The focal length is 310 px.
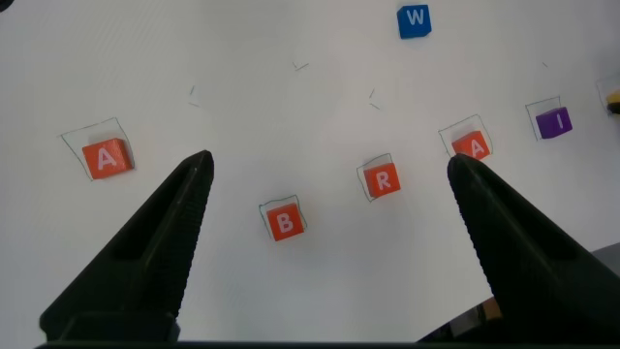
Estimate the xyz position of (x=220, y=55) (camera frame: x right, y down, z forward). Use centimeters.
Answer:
(-8.2, -11.6, 30.6)

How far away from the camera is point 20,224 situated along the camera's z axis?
0.901 feet

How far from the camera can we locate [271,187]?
31.6cm

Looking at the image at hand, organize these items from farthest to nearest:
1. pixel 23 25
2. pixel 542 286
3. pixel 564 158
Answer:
pixel 564 158, pixel 23 25, pixel 542 286

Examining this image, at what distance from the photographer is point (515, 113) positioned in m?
0.372

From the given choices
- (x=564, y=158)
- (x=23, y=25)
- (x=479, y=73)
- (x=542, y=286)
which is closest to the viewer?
(x=542, y=286)

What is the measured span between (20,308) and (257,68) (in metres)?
0.306

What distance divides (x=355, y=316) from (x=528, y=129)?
11.92 inches

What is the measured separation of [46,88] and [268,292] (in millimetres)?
280

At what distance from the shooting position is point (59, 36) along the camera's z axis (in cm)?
28.0

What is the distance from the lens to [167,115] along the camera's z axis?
297 mm

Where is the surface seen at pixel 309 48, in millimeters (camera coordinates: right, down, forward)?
(5, -129, 323)

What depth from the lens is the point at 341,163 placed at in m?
0.330

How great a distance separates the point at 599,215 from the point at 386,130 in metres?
0.311

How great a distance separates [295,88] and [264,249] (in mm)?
166

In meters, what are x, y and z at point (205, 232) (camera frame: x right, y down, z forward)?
(-0.096, 0.057, 0.304)

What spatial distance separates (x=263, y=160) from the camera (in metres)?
0.314

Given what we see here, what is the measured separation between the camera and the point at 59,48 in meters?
0.280

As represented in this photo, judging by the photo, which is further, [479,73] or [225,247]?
[479,73]

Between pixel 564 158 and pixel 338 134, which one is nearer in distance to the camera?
pixel 338 134

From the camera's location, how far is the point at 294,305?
0.320 meters

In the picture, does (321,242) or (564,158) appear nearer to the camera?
(321,242)

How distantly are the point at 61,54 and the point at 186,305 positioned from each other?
0.850 feet
